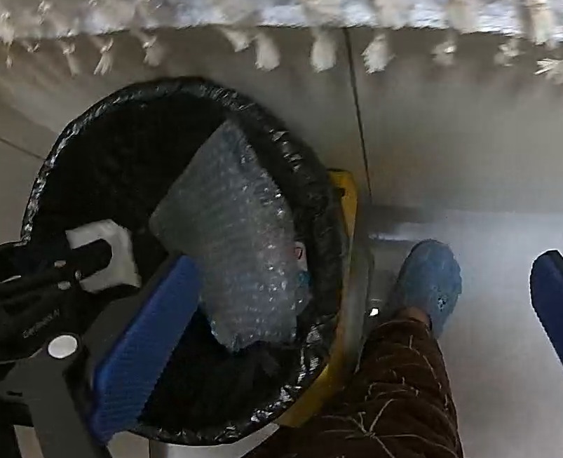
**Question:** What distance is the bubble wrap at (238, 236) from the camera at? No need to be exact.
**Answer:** Approximately 38cm

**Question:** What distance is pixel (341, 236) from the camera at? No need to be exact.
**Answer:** Approximately 28cm

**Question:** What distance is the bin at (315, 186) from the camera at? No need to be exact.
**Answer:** Approximately 28cm

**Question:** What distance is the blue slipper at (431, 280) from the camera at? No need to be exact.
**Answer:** Approximately 84cm

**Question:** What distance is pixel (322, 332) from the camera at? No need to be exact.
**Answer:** Approximately 28cm

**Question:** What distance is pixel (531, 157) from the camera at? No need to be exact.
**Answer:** Approximately 37cm

